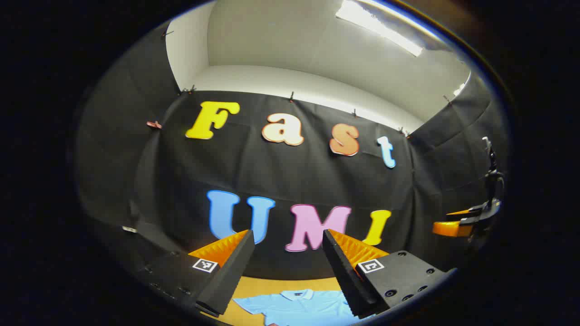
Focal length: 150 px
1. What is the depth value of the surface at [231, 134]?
76.7 cm
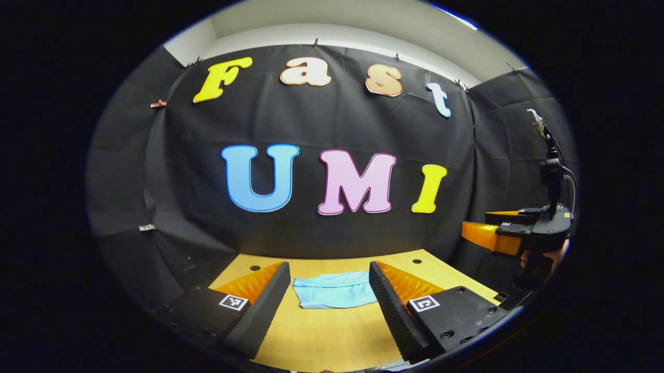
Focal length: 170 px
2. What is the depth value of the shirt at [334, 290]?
53.9 cm
